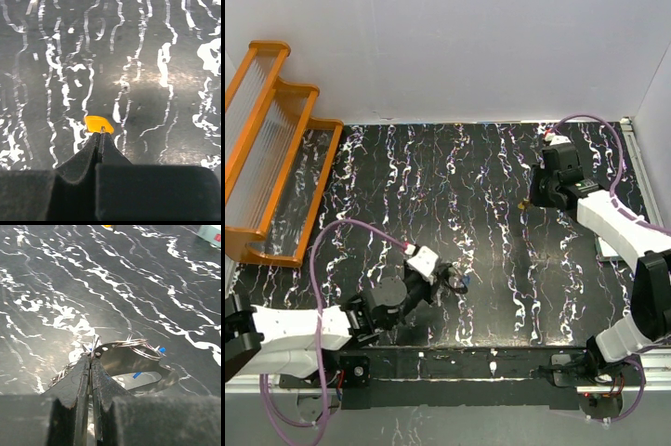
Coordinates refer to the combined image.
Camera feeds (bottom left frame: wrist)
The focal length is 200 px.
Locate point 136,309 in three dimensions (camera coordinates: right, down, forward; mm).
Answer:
(40, -41, 317)

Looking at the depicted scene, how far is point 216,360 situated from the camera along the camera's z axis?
0.928ft

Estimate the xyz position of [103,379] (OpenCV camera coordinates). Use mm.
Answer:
(-3, 22, 96)

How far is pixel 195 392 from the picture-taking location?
0.257m

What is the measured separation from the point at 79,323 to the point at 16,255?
7.79 inches

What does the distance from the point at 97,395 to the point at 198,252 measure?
1.367 feet

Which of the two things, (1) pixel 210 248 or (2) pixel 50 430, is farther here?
(1) pixel 210 248

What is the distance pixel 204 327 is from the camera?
31.2 cm

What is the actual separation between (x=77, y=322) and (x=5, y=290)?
13.7cm

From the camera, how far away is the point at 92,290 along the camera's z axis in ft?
1.084

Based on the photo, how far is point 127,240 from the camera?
16.10 inches

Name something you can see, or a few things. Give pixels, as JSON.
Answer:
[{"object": "keyring", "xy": [132, 363]}, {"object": "blue key", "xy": [162, 349]}]

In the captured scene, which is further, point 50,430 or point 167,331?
point 167,331

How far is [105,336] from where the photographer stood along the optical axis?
0.287 m

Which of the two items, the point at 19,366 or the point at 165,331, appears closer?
the point at 19,366

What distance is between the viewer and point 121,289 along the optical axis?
338mm

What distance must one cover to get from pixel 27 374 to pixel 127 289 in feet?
0.682

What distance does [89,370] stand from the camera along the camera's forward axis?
0.129 metres
